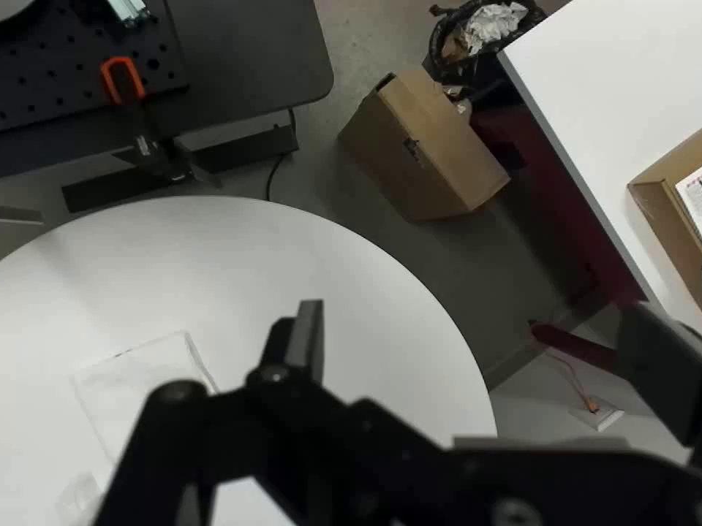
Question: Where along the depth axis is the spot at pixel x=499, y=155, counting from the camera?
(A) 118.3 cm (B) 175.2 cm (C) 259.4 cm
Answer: A

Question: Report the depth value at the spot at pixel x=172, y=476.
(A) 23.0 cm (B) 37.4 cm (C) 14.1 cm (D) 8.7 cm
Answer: D

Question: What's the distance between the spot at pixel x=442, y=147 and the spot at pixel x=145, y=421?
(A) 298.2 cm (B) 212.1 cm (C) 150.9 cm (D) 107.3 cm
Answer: D

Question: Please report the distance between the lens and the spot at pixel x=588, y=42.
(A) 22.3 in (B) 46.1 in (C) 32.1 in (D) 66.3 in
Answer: C

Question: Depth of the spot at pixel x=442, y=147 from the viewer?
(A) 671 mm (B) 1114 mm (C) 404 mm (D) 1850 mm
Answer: B

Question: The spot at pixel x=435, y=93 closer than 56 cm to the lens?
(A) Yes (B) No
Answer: B

